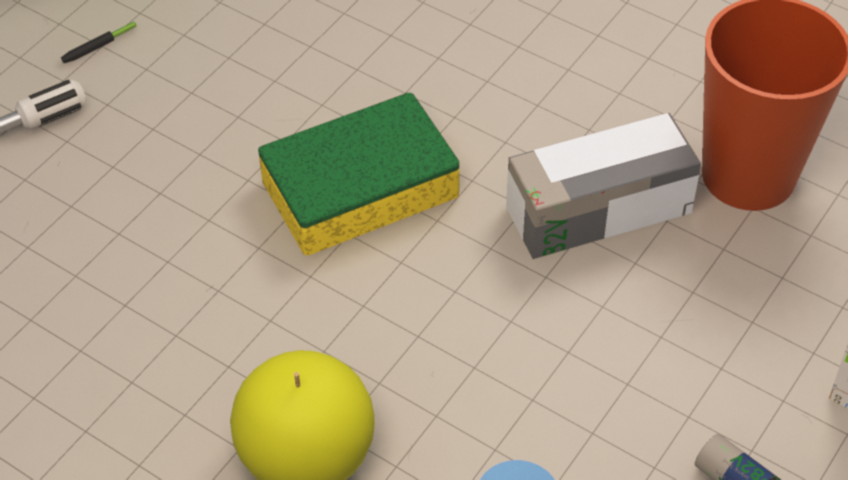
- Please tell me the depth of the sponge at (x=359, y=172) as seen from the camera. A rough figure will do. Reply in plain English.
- I'd say 90 centimetres.
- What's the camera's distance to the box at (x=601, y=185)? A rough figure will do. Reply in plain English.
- Somewhere near 88 centimetres.
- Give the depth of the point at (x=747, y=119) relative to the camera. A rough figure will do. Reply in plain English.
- Roughly 86 centimetres from the viewpoint.
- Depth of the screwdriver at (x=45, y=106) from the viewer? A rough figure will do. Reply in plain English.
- It's roughly 96 centimetres from the lens.
